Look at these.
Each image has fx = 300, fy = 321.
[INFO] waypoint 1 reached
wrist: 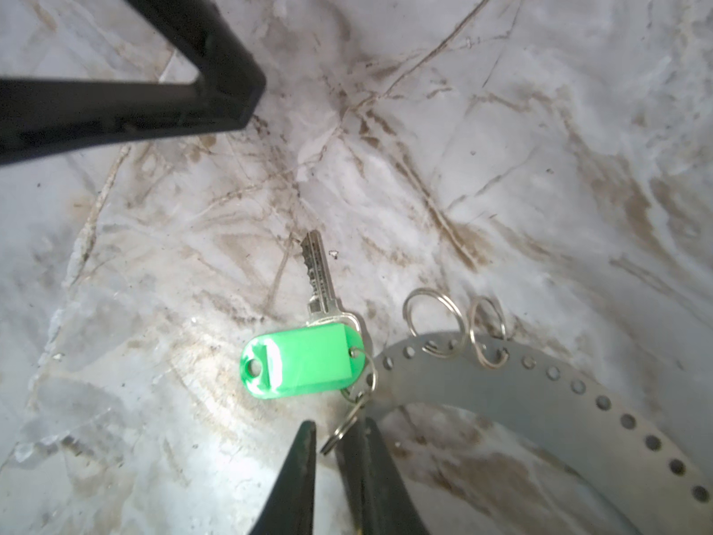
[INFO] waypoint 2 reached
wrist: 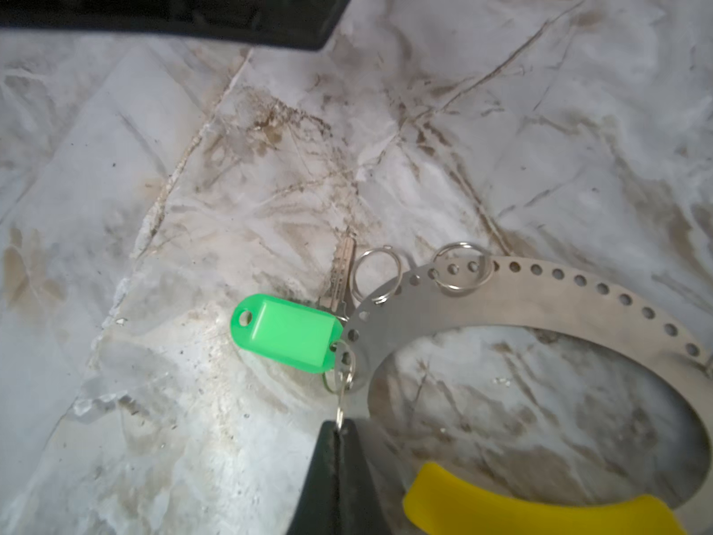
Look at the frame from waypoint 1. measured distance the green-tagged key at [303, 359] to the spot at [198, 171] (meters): 0.094
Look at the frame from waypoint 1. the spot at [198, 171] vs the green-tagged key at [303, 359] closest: green-tagged key at [303, 359]
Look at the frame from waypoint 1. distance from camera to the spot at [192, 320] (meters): 0.121
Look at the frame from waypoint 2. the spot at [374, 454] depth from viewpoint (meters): 0.112
